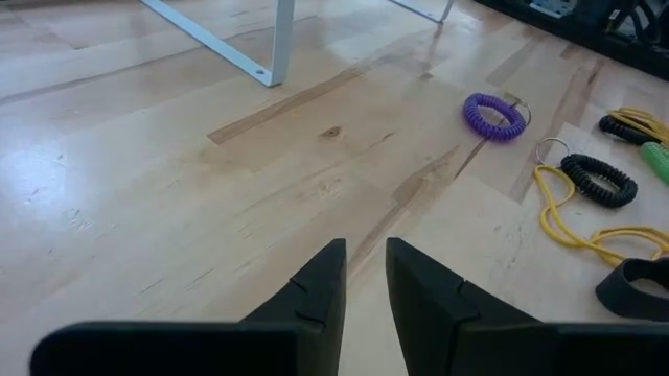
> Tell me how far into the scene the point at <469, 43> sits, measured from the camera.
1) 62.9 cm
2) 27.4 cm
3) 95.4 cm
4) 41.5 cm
4
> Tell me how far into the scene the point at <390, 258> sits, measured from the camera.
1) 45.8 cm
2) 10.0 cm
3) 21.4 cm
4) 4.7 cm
2
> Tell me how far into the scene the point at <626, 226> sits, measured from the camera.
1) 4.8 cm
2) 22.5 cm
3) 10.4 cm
2
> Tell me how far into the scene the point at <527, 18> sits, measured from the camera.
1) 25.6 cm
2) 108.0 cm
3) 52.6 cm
3
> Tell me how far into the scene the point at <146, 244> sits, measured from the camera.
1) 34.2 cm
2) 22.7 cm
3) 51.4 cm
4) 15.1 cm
4
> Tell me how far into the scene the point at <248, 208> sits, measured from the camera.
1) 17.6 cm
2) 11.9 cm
1
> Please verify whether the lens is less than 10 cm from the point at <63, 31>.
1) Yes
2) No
2
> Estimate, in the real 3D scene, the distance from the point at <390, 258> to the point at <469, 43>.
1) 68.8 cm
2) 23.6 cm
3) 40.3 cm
3
